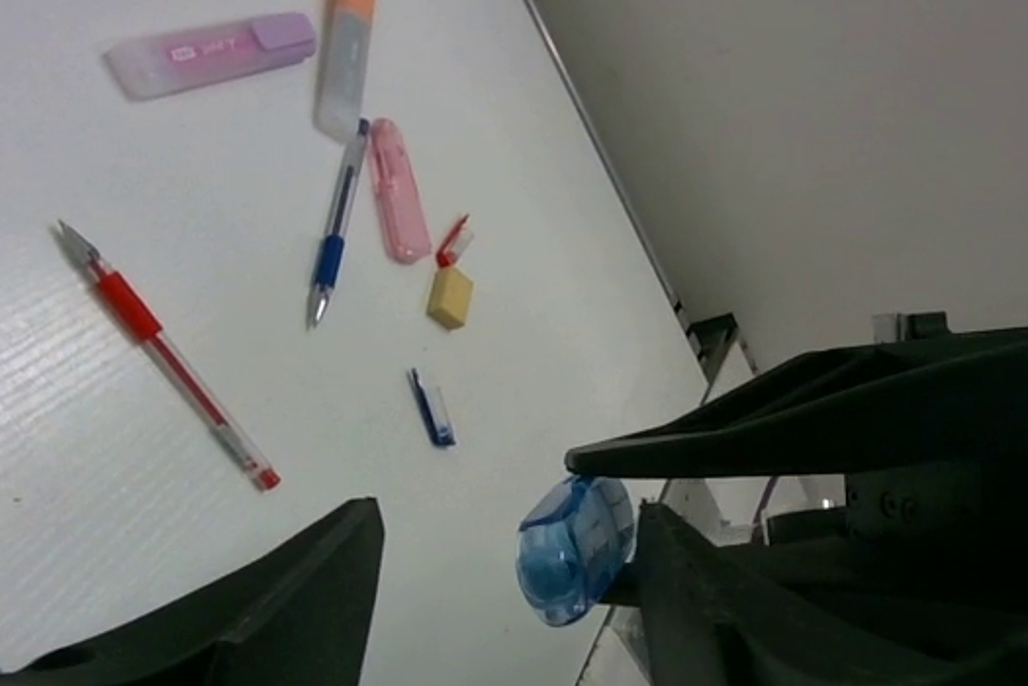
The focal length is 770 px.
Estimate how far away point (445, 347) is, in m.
0.47
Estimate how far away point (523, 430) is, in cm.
51.7
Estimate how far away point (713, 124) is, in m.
0.72
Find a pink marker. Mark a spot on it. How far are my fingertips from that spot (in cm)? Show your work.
Where the fingertips would meet: pixel (501, 518), depth ≈ 14.9 cm
Pink marker: pixel (398, 191), depth ≈ 45.0 cm
Forward = object depth - fingertip depth = 45.0 - 14.9 = 30.1 cm
Right of the fingertips ≈ -7.4 cm
Down from the fingertips ≈ -15.4 cm
Straight-line distance = √(forward² + right² + down²) = √(30.1² + (-7.4)² + (-15.4)²) = 34.6 cm
